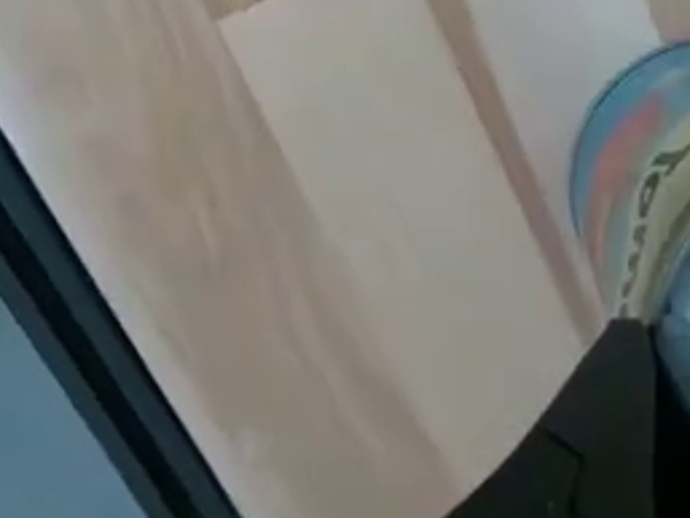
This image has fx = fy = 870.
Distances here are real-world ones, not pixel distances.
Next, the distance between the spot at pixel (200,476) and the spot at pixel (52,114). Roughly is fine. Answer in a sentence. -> The straight-line distance between the spot at pixel (200,476) and the spot at pixel (52,114) is 0.10 meters.
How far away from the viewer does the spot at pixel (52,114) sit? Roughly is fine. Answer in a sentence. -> The estimated depth of the spot at pixel (52,114) from the camera is 0.21 meters.
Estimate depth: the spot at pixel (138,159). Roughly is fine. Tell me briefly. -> The spot at pixel (138,159) sits 0.21 meters from the camera.
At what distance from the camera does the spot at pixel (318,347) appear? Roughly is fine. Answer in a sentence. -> The distance between the lens and the spot at pixel (318,347) is 0.22 meters.
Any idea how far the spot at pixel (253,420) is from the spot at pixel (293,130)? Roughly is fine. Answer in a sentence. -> The spot at pixel (253,420) and the spot at pixel (293,130) sit about 0.08 meters from each other.
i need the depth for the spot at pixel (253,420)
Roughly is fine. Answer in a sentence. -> The depth at the spot at pixel (253,420) is 0.23 meters.
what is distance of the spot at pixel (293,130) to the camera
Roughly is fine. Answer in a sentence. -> Seen from the camera, the spot at pixel (293,130) lies at a depth of 0.21 meters.
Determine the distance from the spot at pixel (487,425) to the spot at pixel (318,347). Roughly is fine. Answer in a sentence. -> distance from the spot at pixel (487,425) to the spot at pixel (318,347) is roughly 0.05 meters
